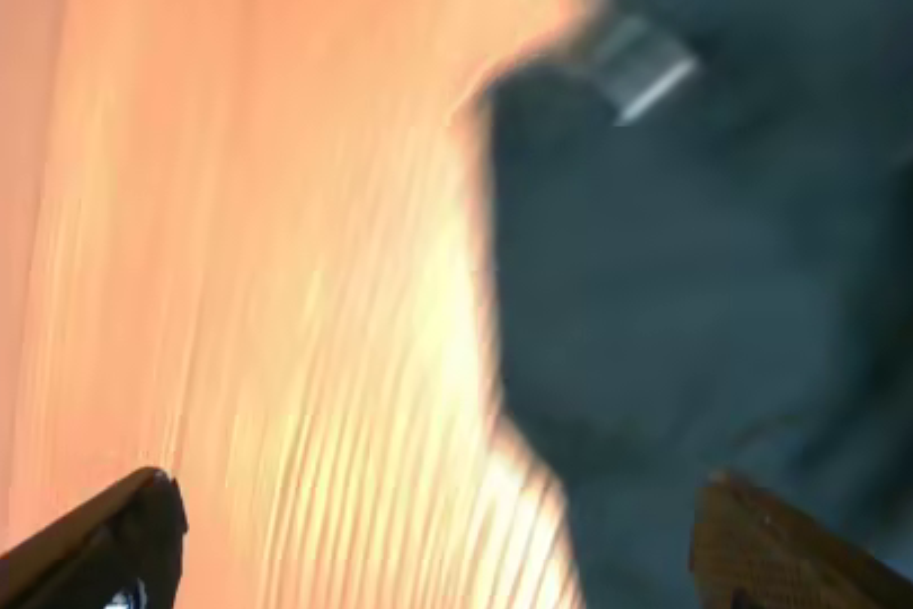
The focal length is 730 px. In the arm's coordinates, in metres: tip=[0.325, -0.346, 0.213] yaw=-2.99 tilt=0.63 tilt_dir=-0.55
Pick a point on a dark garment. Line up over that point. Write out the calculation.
Dark garment: at (851, 177)
Going straight down, the gripper lands at: (708, 312)
Offset right in the image ≈ 0.047 m
Offset up in the image ≈ 0.052 m
Image right, in the arm's axes = (cos(yaw), sin(yaw)) = (cos(-2.99), sin(-2.99)) = (-0.989, -0.151)
Image up, in the arm's axes = (-sin(yaw), cos(yaw)) = (0.151, -0.989)
Move = offset right · image right + offset up · image up = 0.047 · (-0.989, -0.151) + 0.052 · (0.151, -0.989) = (-0.039, -0.059) m
Goal = tip + move = (0.325, -0.346) + (-0.039, -0.059) = (0.286, -0.405) m
Length of the move = √((-0.039)² + (-0.059)²) = 0.071 m
Lined up to begin with (within 0.02 m)? 0.071 ≥ 0.02, so no
